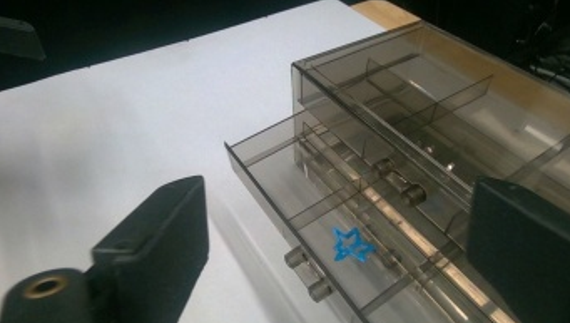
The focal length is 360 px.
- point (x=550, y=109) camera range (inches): 9.2
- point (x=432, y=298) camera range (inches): 8.8
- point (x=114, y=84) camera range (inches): 17.3
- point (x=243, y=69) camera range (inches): 18.0
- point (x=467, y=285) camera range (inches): 7.9
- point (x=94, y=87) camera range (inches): 17.1
